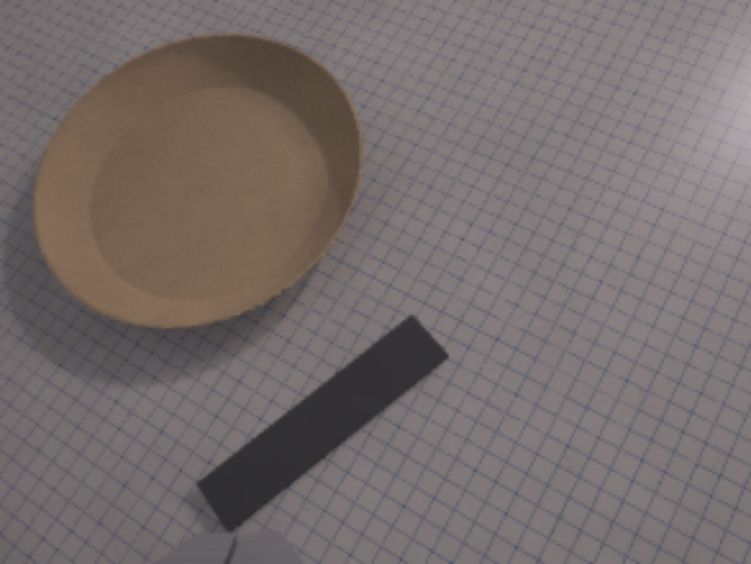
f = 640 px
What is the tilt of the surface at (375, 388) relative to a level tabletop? 1°.
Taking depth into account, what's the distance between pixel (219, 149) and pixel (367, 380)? 135 mm.
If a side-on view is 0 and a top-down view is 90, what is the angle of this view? 65°.
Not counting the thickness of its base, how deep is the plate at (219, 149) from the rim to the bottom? 16 mm.
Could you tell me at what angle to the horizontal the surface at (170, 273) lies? 0°.
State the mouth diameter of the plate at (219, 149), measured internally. 147 mm.
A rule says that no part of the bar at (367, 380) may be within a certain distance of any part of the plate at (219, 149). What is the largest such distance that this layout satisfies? 39 mm.
